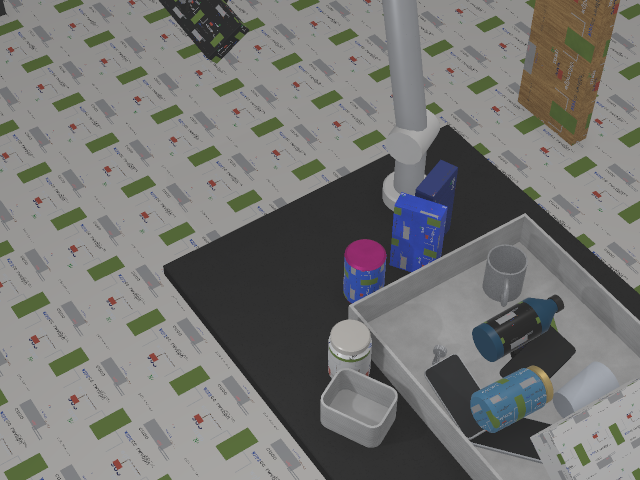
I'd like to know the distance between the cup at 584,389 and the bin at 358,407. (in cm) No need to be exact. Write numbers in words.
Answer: Thirty-eight centimetres.
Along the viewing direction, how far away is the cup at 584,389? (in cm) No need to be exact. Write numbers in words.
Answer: One hundred eighty-seven centimetres.
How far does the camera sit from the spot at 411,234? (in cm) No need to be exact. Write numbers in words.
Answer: Two hundred five centimetres.
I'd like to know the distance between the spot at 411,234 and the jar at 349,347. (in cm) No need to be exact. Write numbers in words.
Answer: Twenty-eight centimetres.
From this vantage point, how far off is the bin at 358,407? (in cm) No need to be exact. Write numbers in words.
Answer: One hundred ninety-three centimetres.
